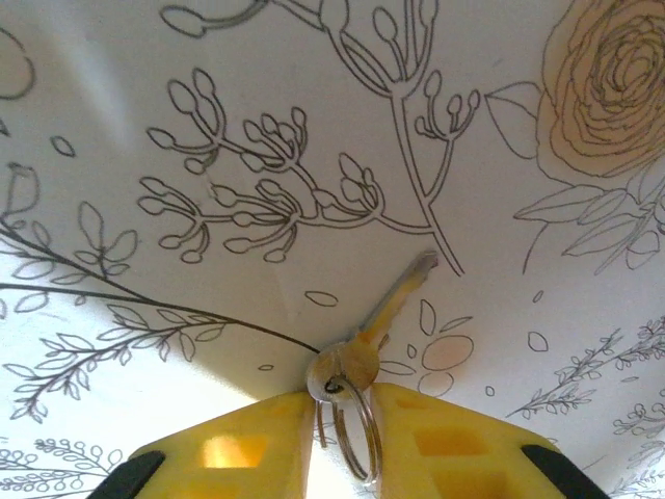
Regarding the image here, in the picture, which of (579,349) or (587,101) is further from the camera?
(579,349)

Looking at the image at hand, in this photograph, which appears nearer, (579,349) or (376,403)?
(376,403)

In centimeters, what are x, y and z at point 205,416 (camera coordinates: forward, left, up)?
(8.6, 2.8, -3.6)

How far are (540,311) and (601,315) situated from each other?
19mm

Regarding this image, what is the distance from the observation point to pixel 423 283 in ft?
0.27

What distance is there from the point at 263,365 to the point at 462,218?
49mm

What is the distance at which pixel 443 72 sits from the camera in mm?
62

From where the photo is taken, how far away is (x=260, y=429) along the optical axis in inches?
2.83

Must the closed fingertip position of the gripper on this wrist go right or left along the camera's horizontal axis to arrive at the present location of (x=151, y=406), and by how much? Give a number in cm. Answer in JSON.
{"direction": "left", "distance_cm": 3.9}

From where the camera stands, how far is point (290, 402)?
0.08 m

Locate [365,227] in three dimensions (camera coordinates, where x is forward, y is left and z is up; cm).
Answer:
(7.3, -0.5, 0.4)

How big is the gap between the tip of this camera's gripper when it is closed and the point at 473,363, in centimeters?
3.3

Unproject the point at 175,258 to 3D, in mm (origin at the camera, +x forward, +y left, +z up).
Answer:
(67, 27, -2)

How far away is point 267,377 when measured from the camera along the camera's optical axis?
0.279 ft

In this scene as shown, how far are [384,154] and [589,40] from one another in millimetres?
38

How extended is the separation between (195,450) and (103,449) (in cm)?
3.5

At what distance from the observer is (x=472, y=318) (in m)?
0.09

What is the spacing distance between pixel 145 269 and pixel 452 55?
60mm

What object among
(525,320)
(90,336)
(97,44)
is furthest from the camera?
(525,320)

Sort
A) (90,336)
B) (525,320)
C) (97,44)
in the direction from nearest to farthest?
(97,44), (90,336), (525,320)

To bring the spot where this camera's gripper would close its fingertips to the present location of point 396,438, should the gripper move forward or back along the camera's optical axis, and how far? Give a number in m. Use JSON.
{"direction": "back", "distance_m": 0.026}

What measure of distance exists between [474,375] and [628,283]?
0.140 feet

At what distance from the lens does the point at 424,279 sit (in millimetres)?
81

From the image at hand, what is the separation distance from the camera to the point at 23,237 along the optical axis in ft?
0.20

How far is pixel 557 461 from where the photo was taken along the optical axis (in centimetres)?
5.9

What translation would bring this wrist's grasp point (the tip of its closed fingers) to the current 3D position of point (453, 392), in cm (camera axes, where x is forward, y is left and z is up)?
(0.8, -2.8, 0.0)

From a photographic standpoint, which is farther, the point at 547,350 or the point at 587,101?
the point at 547,350
